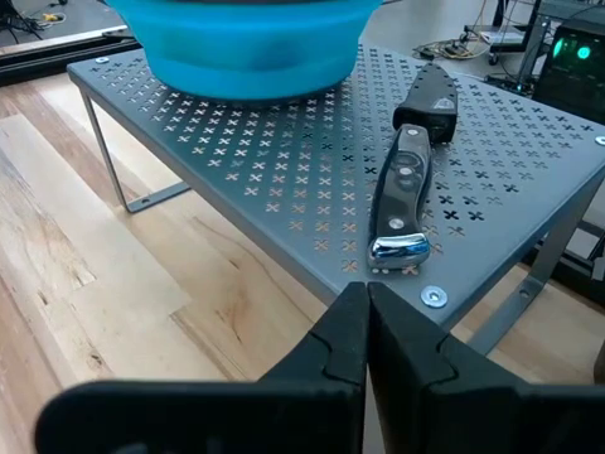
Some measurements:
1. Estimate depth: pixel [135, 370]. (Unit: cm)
approximately 27.4 centimetres
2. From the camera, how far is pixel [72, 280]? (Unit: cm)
approximately 33.4 centimetres
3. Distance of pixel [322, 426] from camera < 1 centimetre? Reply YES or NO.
NO
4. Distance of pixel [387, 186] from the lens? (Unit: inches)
approximately 6.8 inches
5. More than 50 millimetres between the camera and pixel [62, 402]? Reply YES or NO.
NO
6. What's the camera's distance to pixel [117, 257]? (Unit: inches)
approximately 13.9 inches
